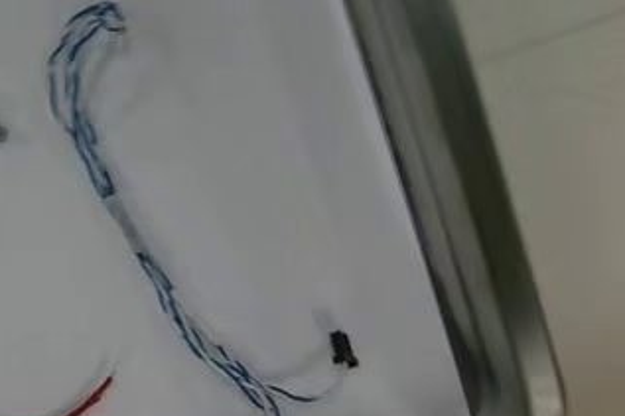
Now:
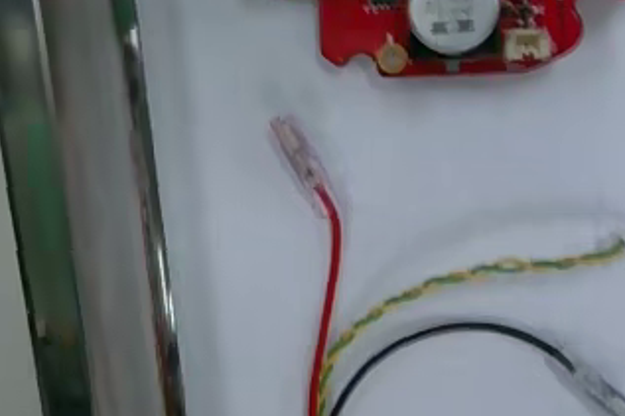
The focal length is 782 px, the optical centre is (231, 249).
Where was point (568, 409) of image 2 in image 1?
out of view
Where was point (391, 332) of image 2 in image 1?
out of view
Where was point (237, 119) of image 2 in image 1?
out of view
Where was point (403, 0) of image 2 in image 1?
out of view
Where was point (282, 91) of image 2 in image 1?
out of view
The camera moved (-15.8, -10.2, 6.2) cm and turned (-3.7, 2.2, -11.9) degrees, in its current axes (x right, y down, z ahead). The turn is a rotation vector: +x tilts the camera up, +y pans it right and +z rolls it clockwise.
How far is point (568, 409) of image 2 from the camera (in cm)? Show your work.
Same point in image 1: out of view, so can't triangulate
Depth by eye ≈ 17.6 cm
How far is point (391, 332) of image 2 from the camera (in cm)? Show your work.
Same point in image 1: out of view, so can't triangulate
Depth by eye ≈ 17.7 cm
